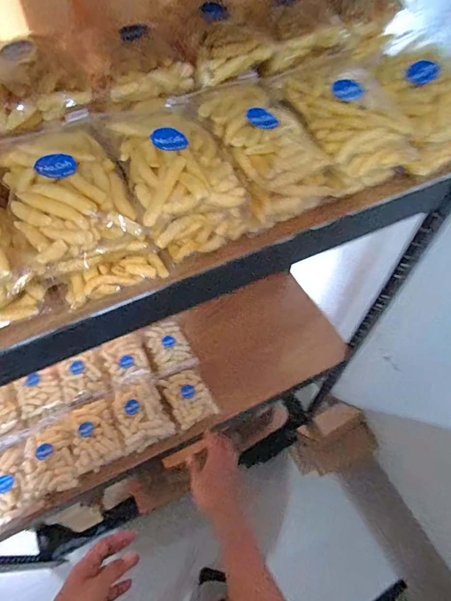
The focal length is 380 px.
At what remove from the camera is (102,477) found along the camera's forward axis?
2.310 feet

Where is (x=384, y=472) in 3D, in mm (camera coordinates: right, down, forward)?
(515, 558, 1250)

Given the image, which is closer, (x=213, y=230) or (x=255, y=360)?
(x=213, y=230)

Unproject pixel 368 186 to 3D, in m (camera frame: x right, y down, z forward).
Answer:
(0.142, -0.113, 0.380)

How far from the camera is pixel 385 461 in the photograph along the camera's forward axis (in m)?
1.246

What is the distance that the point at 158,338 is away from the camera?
2.799ft

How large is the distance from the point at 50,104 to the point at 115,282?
0.152m

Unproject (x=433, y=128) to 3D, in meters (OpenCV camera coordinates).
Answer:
(0.190, -0.157, 0.351)

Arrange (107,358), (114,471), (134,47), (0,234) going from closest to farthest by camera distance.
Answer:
(0,234)
(134,47)
(114,471)
(107,358)

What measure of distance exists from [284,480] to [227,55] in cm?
123.0

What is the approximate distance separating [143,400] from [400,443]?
2.858ft

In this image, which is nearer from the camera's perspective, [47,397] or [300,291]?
[47,397]

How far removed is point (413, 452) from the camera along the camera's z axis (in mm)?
1132

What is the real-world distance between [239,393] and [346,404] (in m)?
0.688

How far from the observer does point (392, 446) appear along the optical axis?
4.000ft

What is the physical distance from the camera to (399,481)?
118.7cm

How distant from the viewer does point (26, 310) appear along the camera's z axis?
301 millimetres

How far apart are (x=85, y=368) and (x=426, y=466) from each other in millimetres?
950

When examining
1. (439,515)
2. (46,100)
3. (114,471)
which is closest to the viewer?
(46,100)

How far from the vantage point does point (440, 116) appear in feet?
1.140

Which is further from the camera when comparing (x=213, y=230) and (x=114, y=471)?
(x=114, y=471)

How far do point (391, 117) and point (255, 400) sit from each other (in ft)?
1.982

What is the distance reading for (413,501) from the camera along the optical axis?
113.1cm
